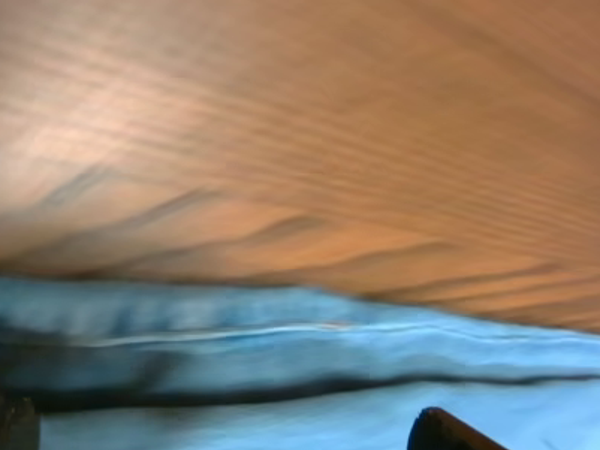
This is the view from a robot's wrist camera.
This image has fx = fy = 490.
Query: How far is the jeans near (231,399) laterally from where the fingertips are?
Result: 2 millimeters right.
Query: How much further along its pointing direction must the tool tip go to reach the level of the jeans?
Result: 69 millimeters.
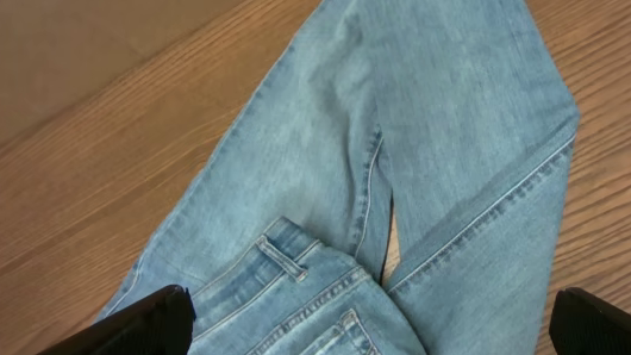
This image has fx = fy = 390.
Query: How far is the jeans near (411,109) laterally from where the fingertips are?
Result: 37 millimeters right.
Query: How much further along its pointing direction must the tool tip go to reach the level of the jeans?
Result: 301 millimeters.
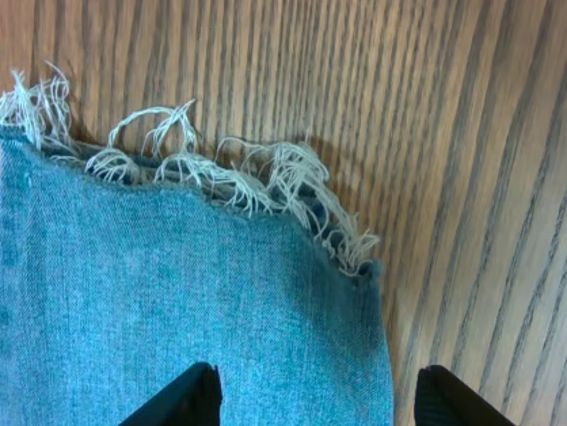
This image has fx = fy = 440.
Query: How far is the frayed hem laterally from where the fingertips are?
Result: 13 millimeters left.
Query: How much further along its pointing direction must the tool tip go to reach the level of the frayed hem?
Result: 63 millimeters.
